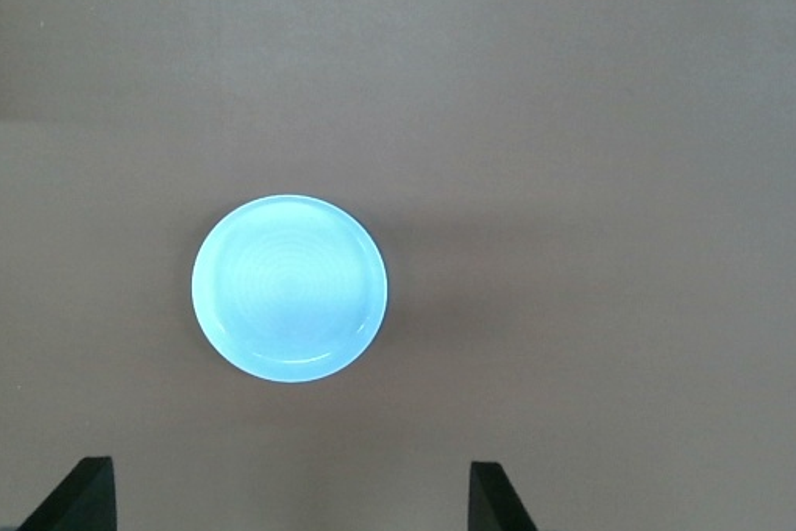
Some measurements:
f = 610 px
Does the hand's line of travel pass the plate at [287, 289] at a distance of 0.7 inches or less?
No.

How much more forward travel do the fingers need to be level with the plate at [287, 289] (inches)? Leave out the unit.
17.0

